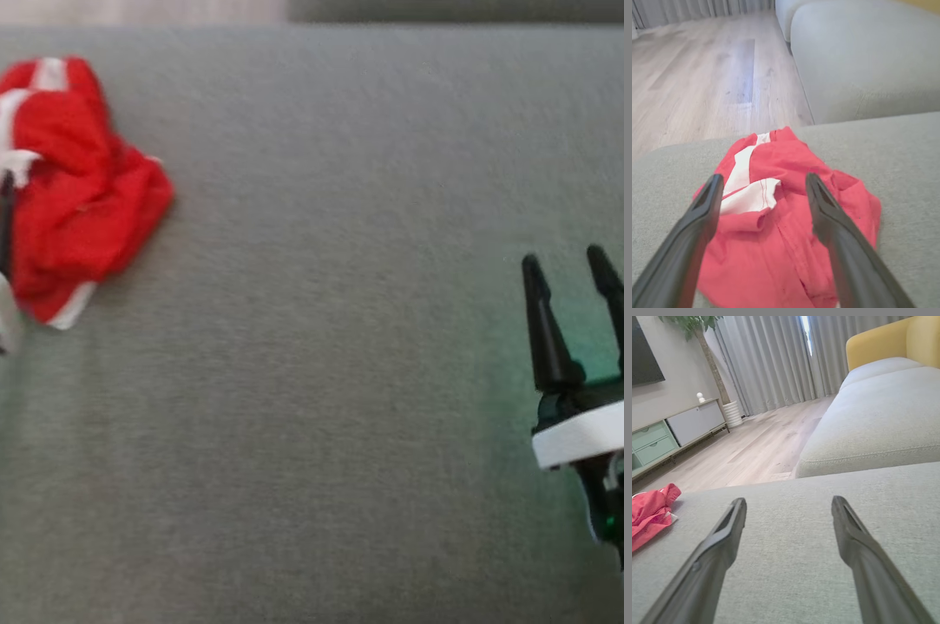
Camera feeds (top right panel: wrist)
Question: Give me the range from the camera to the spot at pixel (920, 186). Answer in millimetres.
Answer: 234 millimetres or so.

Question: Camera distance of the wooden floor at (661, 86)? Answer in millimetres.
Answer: Somewhere near 1357 millimetres.

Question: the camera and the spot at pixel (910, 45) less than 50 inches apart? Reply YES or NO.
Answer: YES

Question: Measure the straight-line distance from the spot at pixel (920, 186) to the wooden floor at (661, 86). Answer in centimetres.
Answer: 158.3 centimetres or so.

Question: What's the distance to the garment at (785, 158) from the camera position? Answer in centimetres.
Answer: About 21.4 centimetres.

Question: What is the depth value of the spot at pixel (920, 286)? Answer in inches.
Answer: Maybe 6.4 inches.

